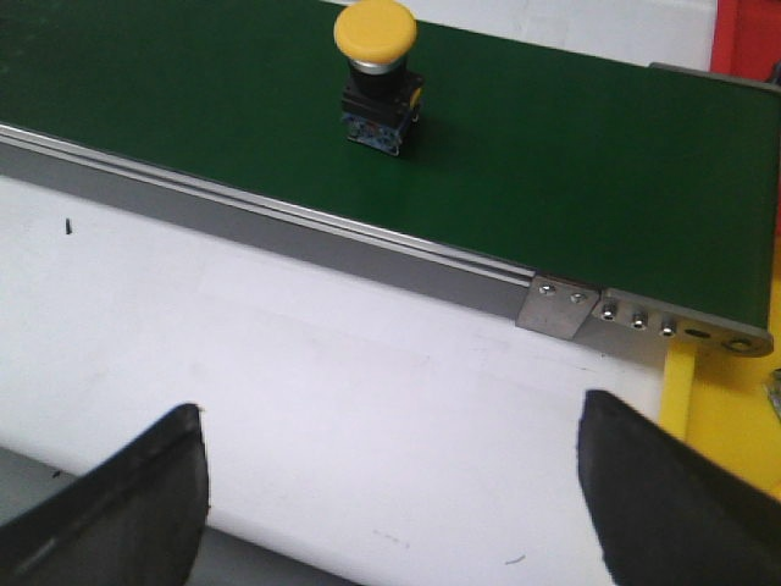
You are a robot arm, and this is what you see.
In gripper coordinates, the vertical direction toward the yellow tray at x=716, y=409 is down.
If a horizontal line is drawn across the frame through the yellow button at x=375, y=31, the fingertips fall below it.
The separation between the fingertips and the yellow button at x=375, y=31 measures 218 mm.
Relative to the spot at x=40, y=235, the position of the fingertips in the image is lower.
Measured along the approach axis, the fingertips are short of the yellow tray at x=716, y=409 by 191 mm.
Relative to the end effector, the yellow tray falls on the right.
